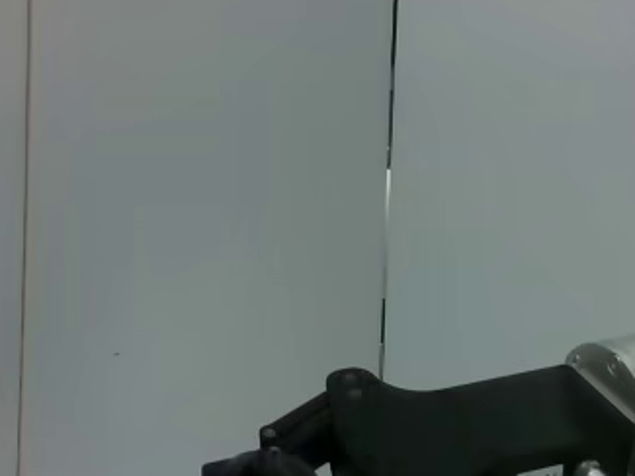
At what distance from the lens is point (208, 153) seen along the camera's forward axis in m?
0.740

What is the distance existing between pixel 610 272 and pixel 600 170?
73mm

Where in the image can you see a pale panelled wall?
[180, 123]

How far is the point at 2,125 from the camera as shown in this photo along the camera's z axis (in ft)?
1.903

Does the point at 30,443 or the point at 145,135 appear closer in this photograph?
the point at 30,443

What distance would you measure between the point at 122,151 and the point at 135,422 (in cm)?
15.7

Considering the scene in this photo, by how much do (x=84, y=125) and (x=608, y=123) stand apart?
0.413m

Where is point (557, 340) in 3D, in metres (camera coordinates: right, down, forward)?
(0.175, 0.076, 0.894)

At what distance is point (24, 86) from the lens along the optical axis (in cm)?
59.3

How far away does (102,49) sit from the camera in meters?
0.649

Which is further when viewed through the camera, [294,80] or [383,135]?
[383,135]

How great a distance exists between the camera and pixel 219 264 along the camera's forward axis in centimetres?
75.3

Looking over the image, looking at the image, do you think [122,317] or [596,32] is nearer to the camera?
[122,317]

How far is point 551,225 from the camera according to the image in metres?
0.899

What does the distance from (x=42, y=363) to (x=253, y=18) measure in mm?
291

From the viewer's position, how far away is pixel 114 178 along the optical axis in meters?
0.658

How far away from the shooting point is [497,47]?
925 mm

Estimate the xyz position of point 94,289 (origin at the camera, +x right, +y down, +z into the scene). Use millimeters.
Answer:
(-122, 28, 643)
